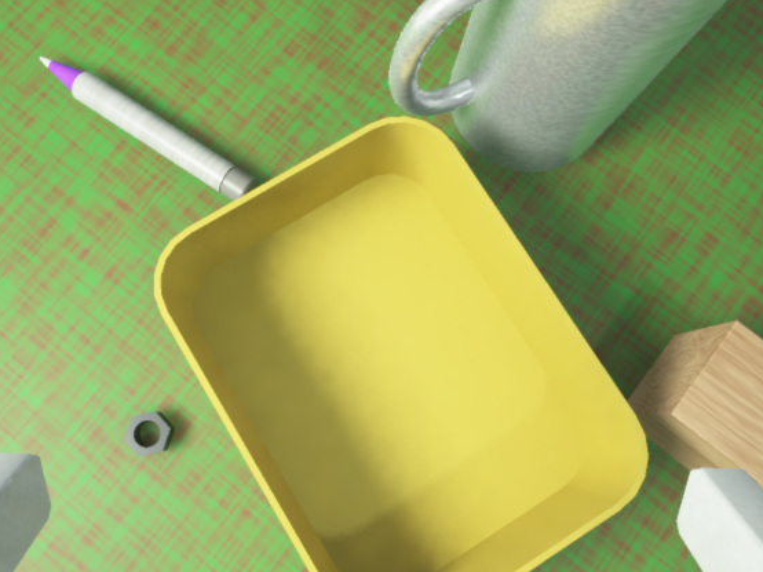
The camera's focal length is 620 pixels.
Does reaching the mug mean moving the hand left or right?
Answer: right
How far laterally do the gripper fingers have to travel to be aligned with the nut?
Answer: left: 9.1 centimetres
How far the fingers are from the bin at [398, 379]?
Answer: about 17.1 centimetres
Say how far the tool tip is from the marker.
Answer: about 21.8 centimetres
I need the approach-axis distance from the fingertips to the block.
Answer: about 12.1 centimetres
